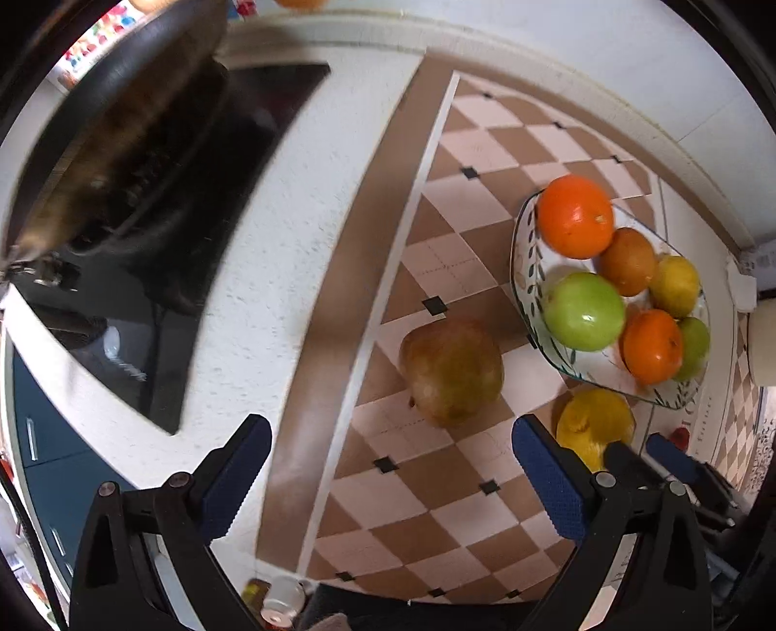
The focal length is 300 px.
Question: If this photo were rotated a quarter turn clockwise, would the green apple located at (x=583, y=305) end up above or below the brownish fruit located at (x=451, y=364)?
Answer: below

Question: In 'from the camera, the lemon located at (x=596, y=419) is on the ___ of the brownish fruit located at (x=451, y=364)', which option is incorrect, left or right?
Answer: left

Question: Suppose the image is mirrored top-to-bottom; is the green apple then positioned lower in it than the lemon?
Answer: yes

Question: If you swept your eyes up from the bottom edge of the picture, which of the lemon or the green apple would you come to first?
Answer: the lemon

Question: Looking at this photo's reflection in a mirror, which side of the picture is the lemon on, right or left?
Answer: left

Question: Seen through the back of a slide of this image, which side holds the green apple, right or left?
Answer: left

